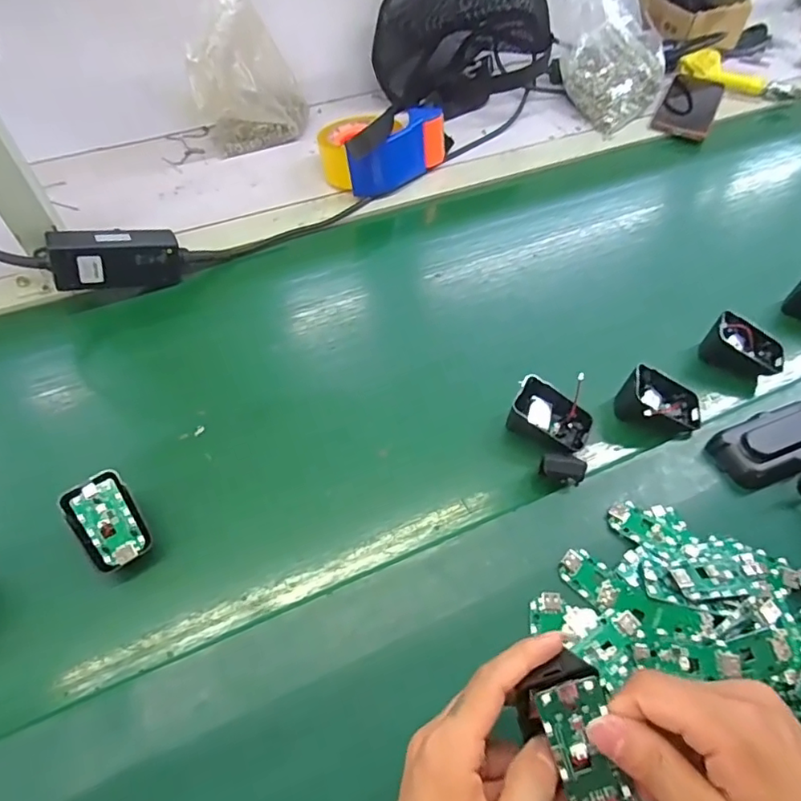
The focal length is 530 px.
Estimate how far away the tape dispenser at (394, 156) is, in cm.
67.4
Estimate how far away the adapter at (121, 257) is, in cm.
54.0
